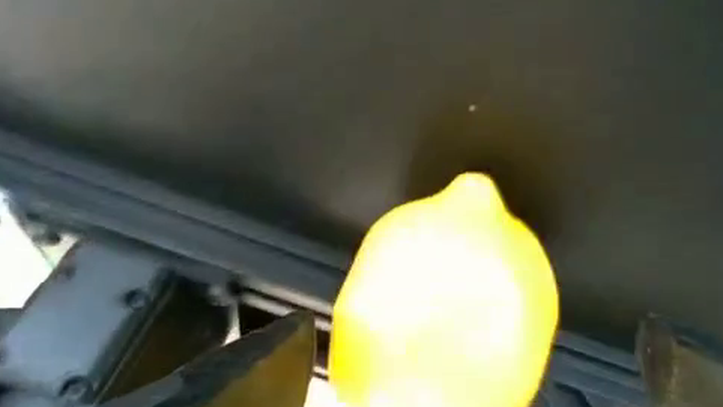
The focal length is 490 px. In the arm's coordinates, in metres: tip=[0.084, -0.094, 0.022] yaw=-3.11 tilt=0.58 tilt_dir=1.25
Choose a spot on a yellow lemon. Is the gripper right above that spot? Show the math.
Yellow lemon: pixel (448, 323)
Where the gripper would land: (467, 330)
Error right in the picture ≈ -0.004 m
Error up in the picture ≈ 0.006 m
Picture right, in the arm's axes = (cos(yaw), sin(yaw)) = (cos(-3.11), sin(-3.11)) = (-1.000, -0.032)
Picture up, in the arm's axes = (-sin(yaw), cos(yaw)) = (0.032, -1.000)
Move = error right × picture right + error up × picture up = -0.004 × (-1.000, -0.032) + 0.006 × (0.032, -1.000) = (0.004, -0.006) m
Target = tip + move = (0.084, -0.094) + (0.004, -0.006) = (0.088, -0.100) m
Length of the move = √(0.004² + (-0.006)²) = 0.007 m
Lined up (within 0.02 m)? 0.007 < 0.02, so yes
